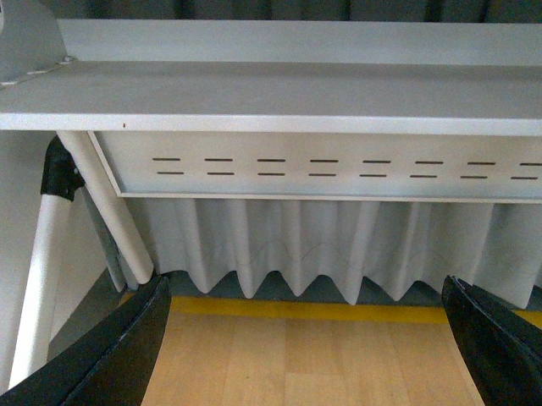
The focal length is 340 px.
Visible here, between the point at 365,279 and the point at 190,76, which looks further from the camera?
the point at 365,279

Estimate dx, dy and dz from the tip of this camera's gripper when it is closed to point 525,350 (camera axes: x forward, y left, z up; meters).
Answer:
(-0.032, -0.044, -0.008)

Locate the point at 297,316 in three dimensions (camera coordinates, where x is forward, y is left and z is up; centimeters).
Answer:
(76.8, -6.1, -24.8)

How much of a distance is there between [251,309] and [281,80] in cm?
51.9

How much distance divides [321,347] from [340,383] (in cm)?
8.2

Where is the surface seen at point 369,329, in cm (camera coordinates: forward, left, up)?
(73.7, -21.7, -26.6)

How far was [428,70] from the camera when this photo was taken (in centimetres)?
51.2

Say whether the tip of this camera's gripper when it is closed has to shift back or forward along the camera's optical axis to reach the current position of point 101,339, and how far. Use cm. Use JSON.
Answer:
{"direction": "back", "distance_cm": 3.0}

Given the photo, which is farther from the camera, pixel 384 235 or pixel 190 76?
pixel 384 235

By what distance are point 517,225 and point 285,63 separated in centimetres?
54.9

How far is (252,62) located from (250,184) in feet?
0.65

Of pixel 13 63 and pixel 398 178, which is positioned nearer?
pixel 13 63

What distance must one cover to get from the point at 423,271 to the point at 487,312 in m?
0.79

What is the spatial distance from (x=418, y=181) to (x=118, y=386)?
575mm

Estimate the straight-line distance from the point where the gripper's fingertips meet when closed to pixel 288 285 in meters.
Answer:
0.74

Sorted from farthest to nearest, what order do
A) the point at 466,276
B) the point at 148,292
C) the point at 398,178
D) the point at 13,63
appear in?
the point at 466,276
the point at 398,178
the point at 13,63
the point at 148,292

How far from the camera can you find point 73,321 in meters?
0.58

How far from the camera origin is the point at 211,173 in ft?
1.87

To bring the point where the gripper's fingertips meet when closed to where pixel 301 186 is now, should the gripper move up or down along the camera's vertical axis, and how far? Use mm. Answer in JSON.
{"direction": "up", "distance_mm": 58}

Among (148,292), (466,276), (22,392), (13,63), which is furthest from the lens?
(466,276)

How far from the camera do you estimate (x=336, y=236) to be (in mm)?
740

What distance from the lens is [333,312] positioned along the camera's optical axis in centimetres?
77.5

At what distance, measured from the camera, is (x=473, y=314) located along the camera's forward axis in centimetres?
8.4

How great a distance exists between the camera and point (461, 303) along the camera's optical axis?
0.09 meters

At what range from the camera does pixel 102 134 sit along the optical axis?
49.7 cm

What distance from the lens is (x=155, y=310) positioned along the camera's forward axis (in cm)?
8.8

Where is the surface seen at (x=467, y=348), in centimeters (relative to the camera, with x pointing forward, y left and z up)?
(8.7, -5.1, -3.6)
